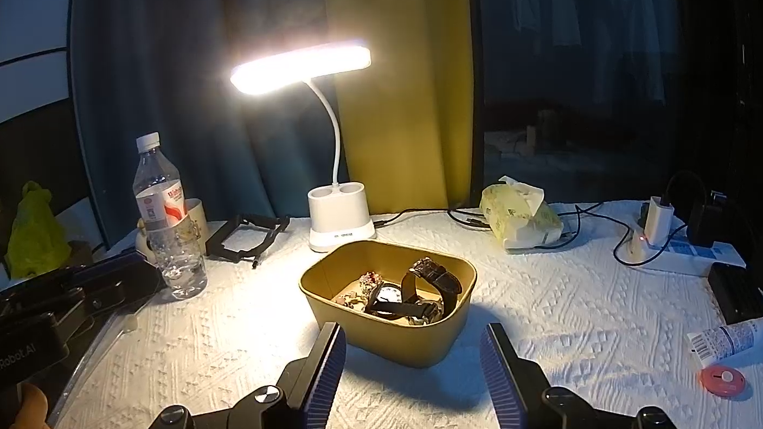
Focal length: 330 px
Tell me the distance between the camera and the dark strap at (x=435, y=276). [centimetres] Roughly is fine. 29 cm
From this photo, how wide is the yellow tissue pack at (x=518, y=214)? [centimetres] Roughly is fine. 8 cm
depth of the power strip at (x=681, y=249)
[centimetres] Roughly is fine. 35 cm
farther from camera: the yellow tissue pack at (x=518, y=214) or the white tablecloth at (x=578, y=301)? the yellow tissue pack
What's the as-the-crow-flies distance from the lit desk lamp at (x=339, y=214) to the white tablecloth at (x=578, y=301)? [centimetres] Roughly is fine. 36 cm
